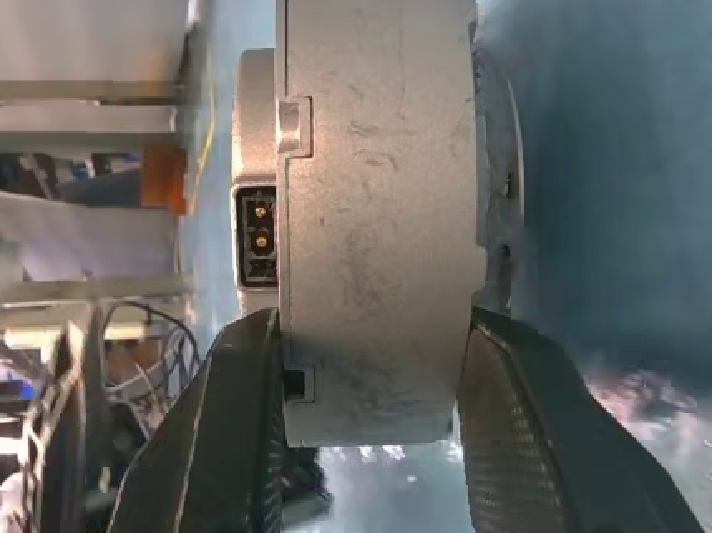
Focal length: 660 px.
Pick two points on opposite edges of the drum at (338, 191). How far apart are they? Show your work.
Real span ≈ 4.7 cm
Opposite edges: (231, 191), (521, 191)
Span in pixels = 521 − 231 = 290 px
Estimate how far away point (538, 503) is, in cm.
6.6
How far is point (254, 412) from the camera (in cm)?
7.1
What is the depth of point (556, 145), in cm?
12.9
